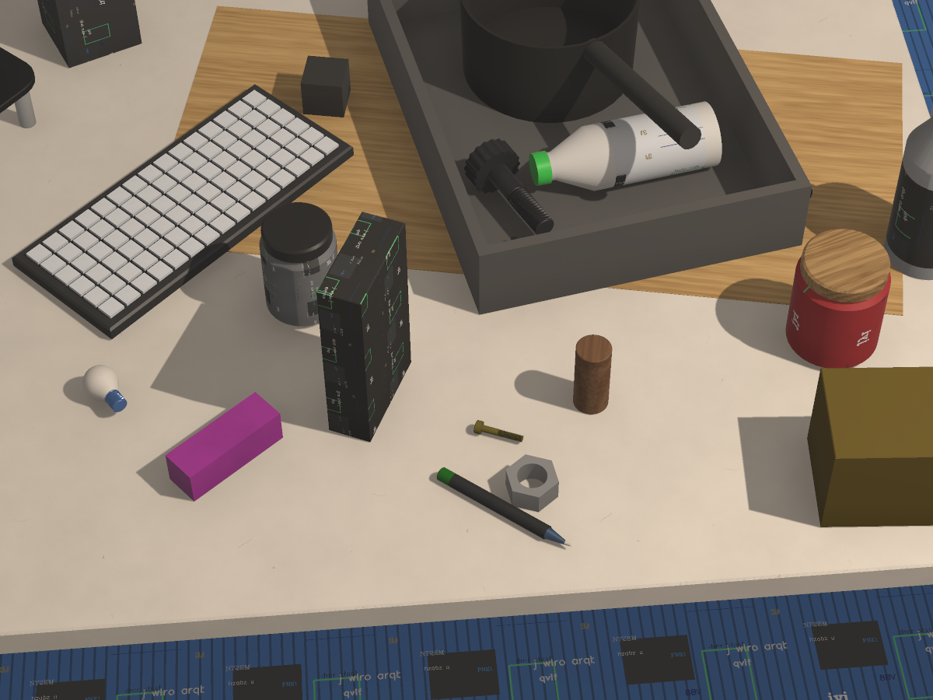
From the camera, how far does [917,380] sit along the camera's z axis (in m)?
1.642

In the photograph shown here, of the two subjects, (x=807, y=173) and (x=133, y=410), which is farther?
(x=807, y=173)

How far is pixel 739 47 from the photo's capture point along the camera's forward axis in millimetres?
2032

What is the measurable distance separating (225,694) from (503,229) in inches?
28.05

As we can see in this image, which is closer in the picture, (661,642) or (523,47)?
(523,47)

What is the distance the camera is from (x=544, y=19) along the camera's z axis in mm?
2049

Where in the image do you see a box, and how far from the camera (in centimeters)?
(365,325), 161.5 centimeters

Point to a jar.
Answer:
(838, 299)

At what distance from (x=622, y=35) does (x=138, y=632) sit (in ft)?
2.337

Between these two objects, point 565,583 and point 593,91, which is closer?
point 565,583

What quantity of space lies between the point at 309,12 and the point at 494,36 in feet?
0.832

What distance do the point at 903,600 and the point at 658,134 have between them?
2.510 ft

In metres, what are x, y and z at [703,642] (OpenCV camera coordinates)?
(0.266, 0.328, 2.335)

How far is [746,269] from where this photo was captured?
184.3cm

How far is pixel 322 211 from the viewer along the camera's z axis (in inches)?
69.22

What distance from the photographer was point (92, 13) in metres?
1.986

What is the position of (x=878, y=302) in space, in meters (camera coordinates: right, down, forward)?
(0.338, -0.039, 1.710)

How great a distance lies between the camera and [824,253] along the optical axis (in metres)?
1.718

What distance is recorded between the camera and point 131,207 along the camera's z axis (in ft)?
6.147
